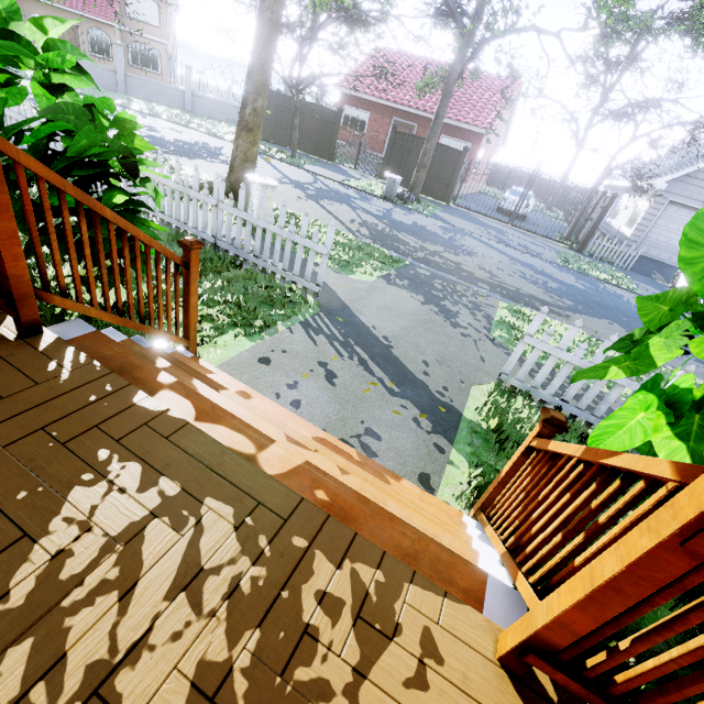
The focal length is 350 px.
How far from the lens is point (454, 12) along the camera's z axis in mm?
13492

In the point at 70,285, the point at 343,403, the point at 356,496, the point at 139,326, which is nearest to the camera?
the point at 356,496

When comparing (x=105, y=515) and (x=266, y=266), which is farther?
(x=266, y=266)

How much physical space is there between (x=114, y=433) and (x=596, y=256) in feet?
64.9

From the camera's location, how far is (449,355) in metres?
5.00

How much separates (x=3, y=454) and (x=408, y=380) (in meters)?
3.42

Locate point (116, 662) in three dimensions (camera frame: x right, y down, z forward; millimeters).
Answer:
(-701, 923, 1046)

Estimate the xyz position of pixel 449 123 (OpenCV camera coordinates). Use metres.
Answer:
(5.88, -13.78, 21.25)

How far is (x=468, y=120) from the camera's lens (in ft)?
67.0

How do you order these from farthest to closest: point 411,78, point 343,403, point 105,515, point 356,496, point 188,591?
1. point 411,78
2. point 343,403
3. point 356,496
4. point 105,515
5. point 188,591

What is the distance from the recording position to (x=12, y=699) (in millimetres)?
941

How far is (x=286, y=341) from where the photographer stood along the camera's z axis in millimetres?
4098

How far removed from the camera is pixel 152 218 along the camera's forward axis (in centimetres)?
603

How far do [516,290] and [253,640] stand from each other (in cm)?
943

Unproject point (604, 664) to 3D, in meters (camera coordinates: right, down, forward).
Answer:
(0.79, 0.98, 1.10)

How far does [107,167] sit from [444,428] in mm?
4028

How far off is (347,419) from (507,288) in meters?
7.34

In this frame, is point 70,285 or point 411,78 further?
point 411,78

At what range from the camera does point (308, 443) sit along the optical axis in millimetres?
2352

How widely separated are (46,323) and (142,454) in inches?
98.8

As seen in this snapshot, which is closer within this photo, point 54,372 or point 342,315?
point 54,372

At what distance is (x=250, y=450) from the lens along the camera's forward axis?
5.99ft

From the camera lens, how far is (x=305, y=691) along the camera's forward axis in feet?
3.62
